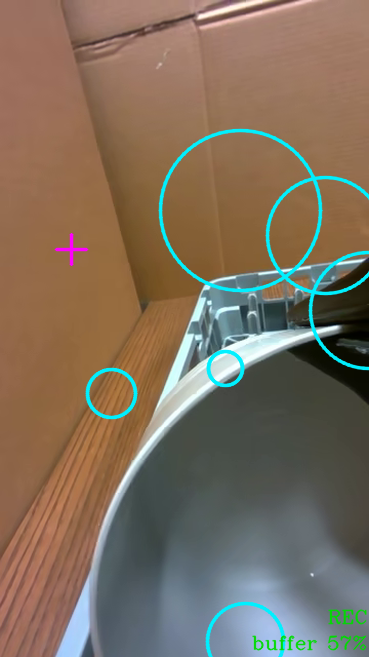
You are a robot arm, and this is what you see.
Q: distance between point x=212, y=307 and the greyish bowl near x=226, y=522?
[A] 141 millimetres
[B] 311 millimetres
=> [B]
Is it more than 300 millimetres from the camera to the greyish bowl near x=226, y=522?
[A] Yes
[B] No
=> [B]
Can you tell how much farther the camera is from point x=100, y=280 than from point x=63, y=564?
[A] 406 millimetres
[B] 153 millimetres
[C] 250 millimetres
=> [C]
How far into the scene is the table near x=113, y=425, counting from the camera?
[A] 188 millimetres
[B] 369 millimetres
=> [B]
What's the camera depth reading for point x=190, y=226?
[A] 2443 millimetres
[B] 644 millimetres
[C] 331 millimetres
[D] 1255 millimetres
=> [B]
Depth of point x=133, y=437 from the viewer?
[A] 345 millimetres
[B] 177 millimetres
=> [A]
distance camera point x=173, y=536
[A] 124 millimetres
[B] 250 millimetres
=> [A]
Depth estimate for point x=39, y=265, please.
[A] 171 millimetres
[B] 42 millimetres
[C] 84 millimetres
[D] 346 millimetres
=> [D]
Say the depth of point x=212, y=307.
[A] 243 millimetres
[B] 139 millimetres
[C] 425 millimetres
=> [C]
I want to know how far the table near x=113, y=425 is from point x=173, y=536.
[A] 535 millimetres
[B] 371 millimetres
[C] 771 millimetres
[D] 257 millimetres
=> [D]
